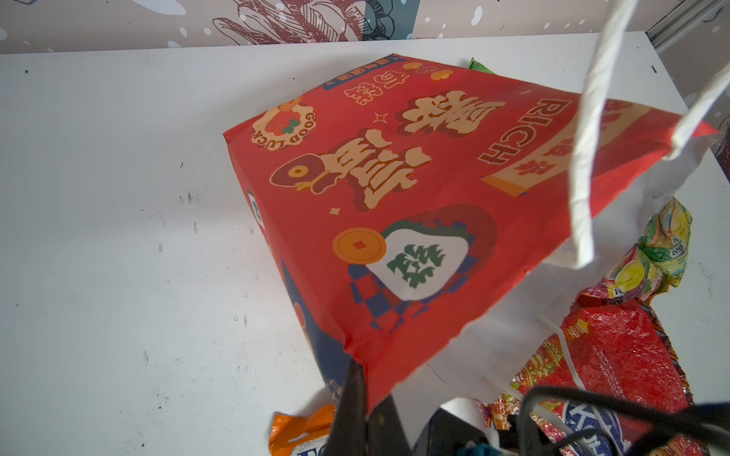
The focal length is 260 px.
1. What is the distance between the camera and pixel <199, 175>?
32.0cm
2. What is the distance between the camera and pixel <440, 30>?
44.8cm
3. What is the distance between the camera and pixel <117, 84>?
33.4cm
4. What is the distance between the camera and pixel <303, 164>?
18.3cm
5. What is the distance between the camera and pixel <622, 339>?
30.2cm
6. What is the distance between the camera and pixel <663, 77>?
50.5cm
